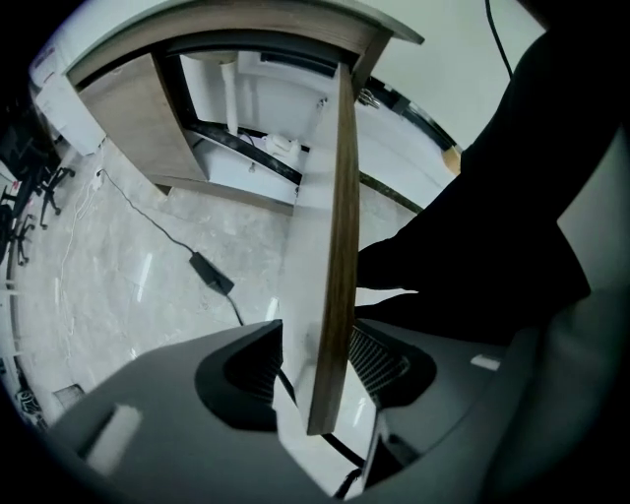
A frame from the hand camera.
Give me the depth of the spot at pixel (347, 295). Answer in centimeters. About 8.6 centimetres.
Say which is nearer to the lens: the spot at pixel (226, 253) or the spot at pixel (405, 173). The spot at pixel (226, 253).
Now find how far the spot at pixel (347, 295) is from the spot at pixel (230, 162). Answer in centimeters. About 73.4 centimetres.
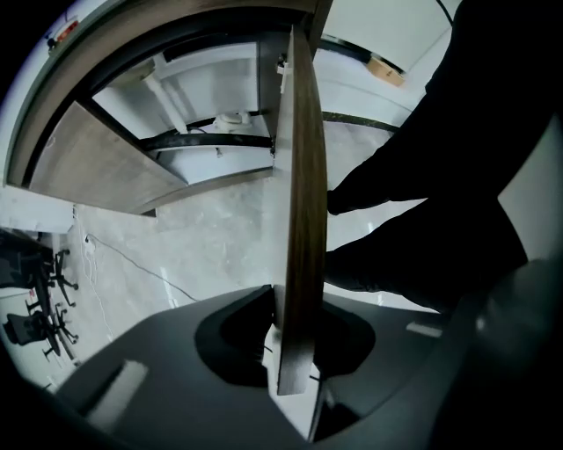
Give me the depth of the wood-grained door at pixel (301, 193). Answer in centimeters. About 5.9 centimetres.
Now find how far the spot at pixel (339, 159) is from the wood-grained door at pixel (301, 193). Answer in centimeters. About 92.0 centimetres.
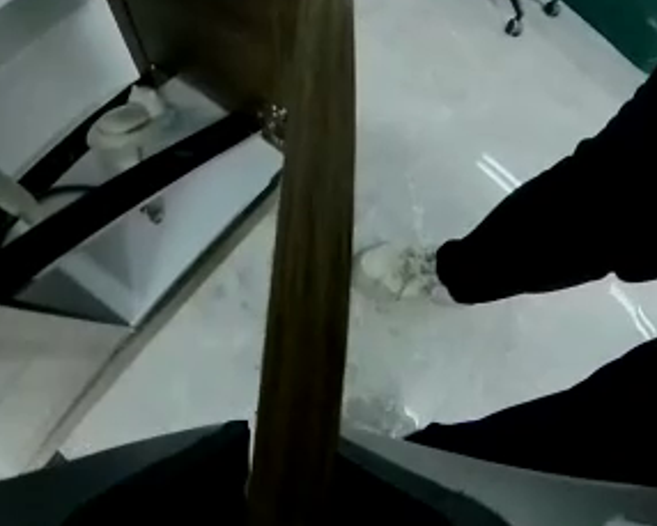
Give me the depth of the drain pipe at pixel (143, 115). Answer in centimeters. About 51.2 centimetres.
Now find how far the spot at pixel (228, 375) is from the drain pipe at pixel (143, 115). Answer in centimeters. About 51.5 centimetres.
